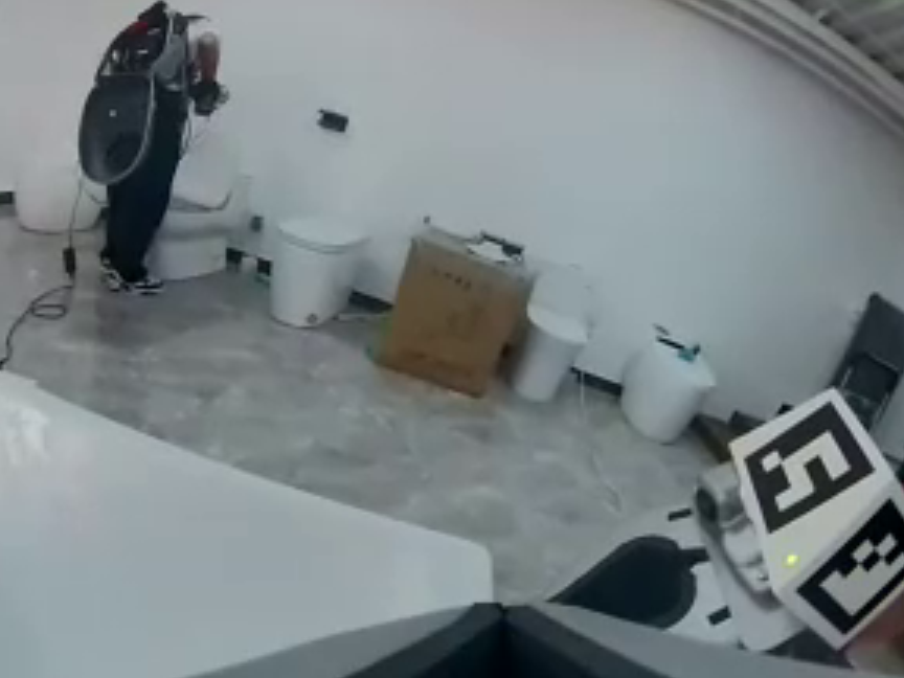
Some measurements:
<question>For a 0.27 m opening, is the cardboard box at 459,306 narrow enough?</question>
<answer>No.</answer>
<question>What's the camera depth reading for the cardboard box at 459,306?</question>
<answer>2.2 m.</answer>
